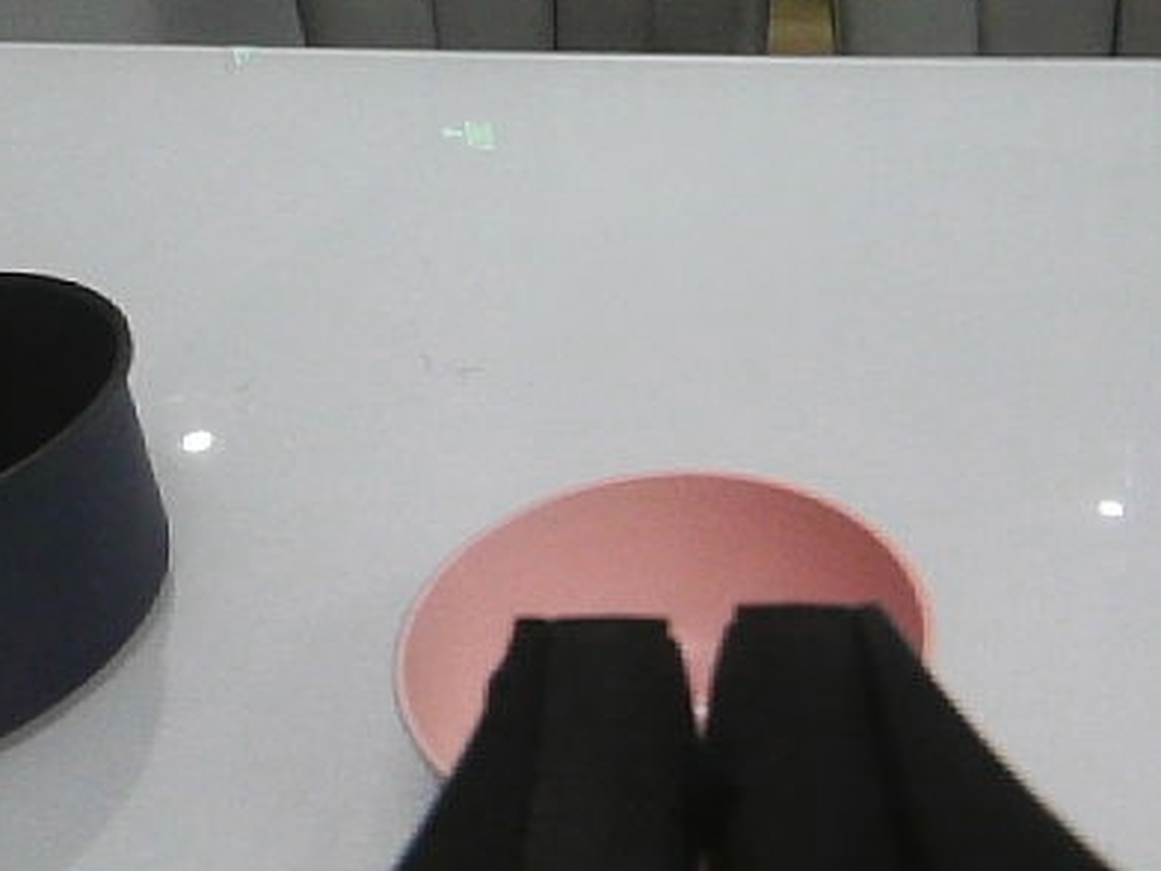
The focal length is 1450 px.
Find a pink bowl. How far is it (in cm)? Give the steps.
Location: (685, 549)
Endpoints: (398, 654), (893, 546)
Apparent size = √((893 - 398)² + (654 - 546)²) = 507 px
Actual size ≈ 13.6 cm
Distance from the camera = focal length × actual size / apparent size = 1450 × 13.6 / 507 = 38.9 cm
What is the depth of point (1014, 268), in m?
0.651
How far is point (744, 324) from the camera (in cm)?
62.4
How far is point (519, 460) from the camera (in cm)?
54.7
